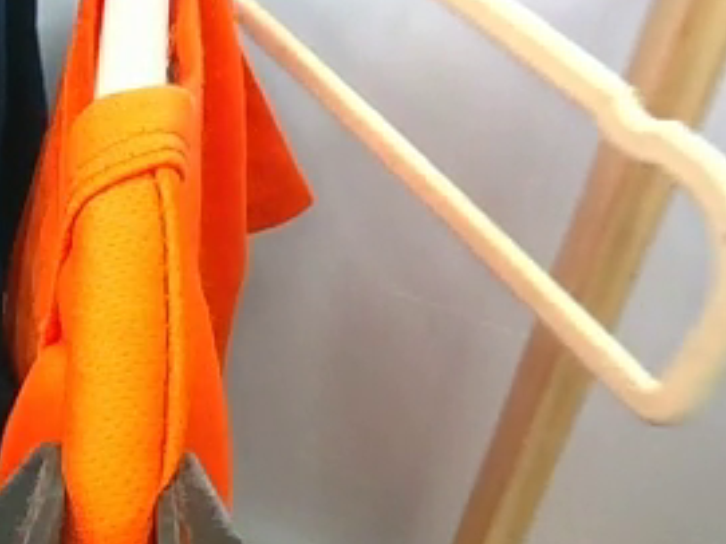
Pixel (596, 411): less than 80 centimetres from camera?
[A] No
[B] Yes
B
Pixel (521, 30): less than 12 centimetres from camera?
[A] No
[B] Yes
A
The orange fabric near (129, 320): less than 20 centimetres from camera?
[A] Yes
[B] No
A
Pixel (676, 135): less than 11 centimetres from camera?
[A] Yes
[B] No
B
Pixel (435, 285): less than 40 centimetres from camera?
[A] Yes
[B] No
B
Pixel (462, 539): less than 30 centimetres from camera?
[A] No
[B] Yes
A
